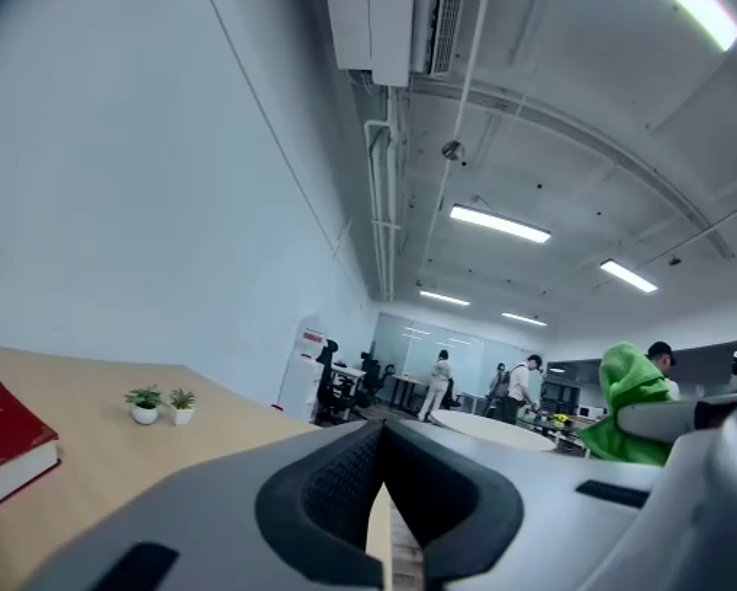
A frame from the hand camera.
Query: 0.39 m: is the spot at [273, 433] farther than that from the camera? Yes or no?
Result: Yes
Query: The spot at [449, 218] from the spot at [315, 310], distance in m? Tell me briefly.
Result: Around 2.67 m, point to point.
Query: Seen from the camera, which is farther off, the spot at [449, 218] or the spot at [322, 161]? Answer in a sentence.
Result: The farther one is the spot at [449, 218].
Query: Tell me which of the spot at [434, 140] and the spot at [554, 385] sits nearer to the lens. Answer in a sentence.
Result: The spot at [434, 140] is the nearer one.
Query: What distance is the spot at [315, 310] from the camera at in m? Tell me briefly.
Result: Approximately 2.47 m.
